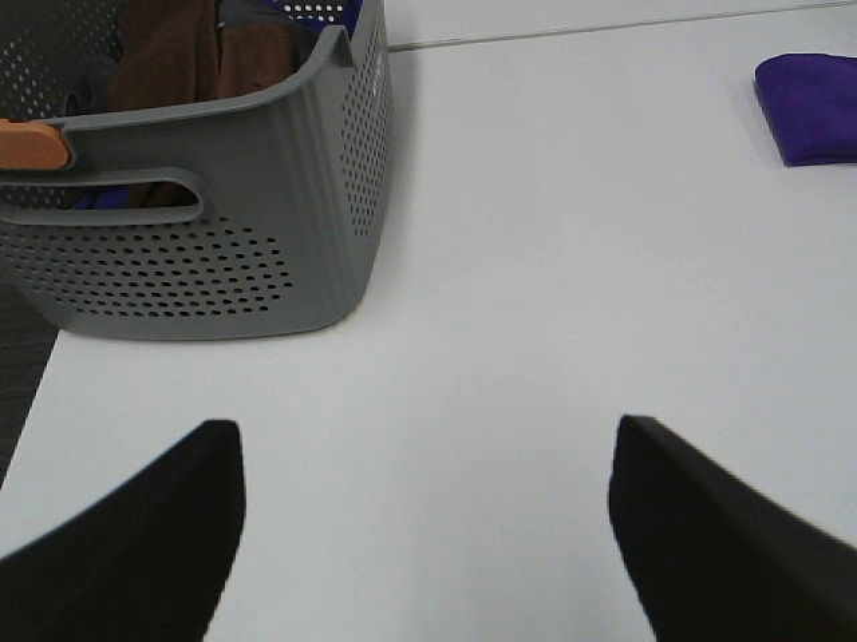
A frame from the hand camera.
Tell me whether the jaws would still fall short of the basket @ (228, 256) once pushed 60 centimeters along their axis. (yes/no)
no
I need to line up with the basket @ (228, 256). How far sideways? Report lengths in cm.
left: 11.2 centimeters
